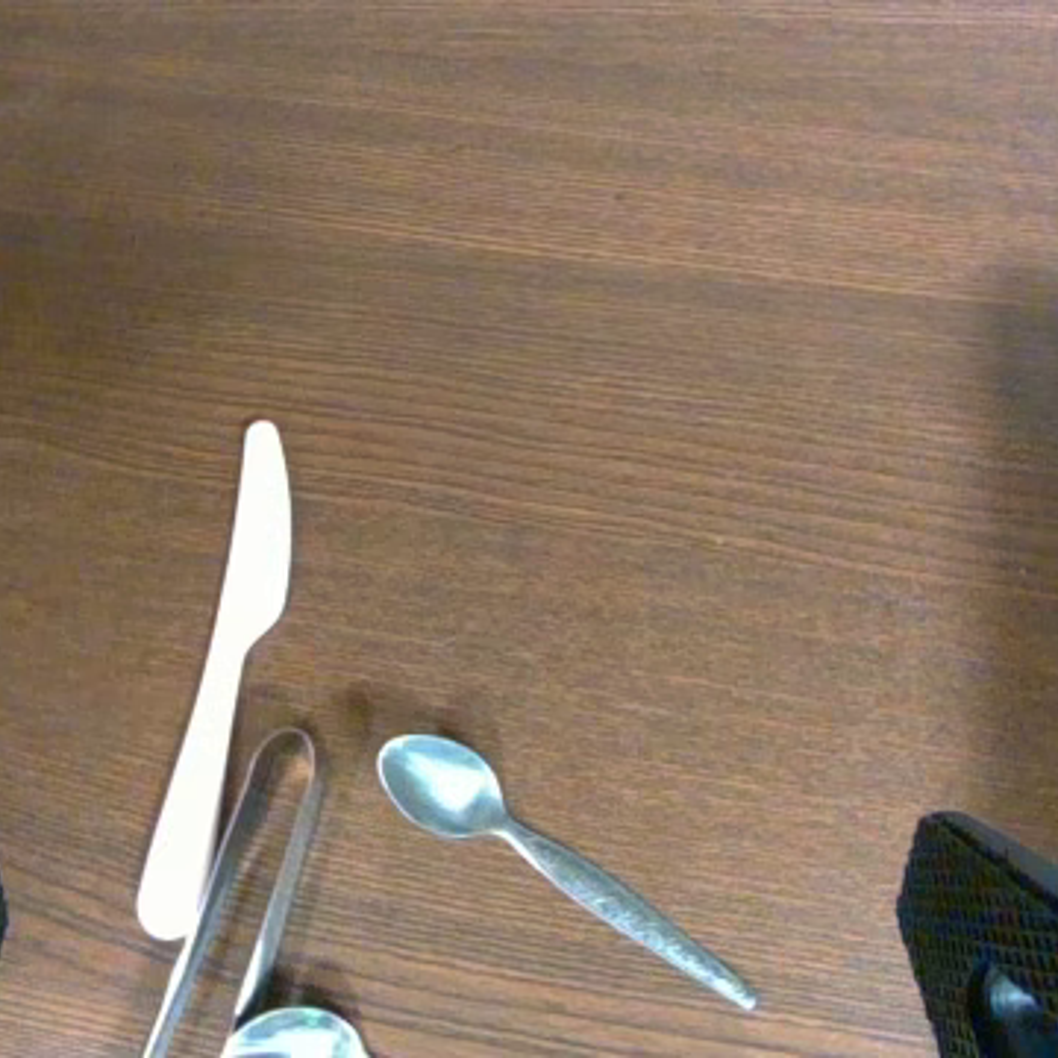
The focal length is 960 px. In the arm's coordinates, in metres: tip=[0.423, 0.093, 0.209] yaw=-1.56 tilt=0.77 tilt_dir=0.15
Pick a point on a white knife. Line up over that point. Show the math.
White knife: at (251, 612)
Going straight down, the gripper lands at: (541, 843)
Offset right in the picture ≈ -0.100 m
Offset up in the picture ≈ 0.075 m
Picture right, in the arm's axes = (cos(yaw), sin(yaw)) = (cos(-1.56), sin(-1.56)) = (0.011, -1.000)
Picture up, in the arm's axes = (-sin(yaw), cos(yaw)) = (1.000, 0.011)
Move = offset right × picture right + offset up × picture up = -0.100 × (0.011, -1.000) + 0.075 × (1.000, 0.011) = (0.074, 0.101) m
Goal = tip + move = (0.423, 0.093) + (0.074, 0.101) = (0.497, 0.194) m
Length of the move = √(0.074² + 0.101²) = 0.125 m
Lined up before the move (within 0.02 m)? 0.125 ≥ 0.02, so no
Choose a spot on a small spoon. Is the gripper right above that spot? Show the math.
Small spoon: at (439, 780)
Going straight down, the gripper lands at: (541, 843)
Offset right in the picture ≈ -0.032 m
Offset up in the picture ≈ 0.018 m
Picture right, in the arm's axes = (cos(yaw), sin(yaw)) = (cos(-1.56), sin(-1.56)) = (0.011, -1.000)
Picture up, in the arm's axes = (-sin(yaw), cos(yaw)) = (1.000, 0.011)
Move = offset right × picture right + offset up × picture up = -0.032 × (0.011, -1.000) + 0.018 × (1.000, 0.011) = (0.018, 0.032) m
Goal = tip + move = (0.423, 0.093) + (0.018, 0.032) = (0.441, 0.125) m
Length of the move = √(0.018² + 0.032²) = 0.037 m
Lined up (within 0.02 m)? 0.037 ≥ 0.02, so no
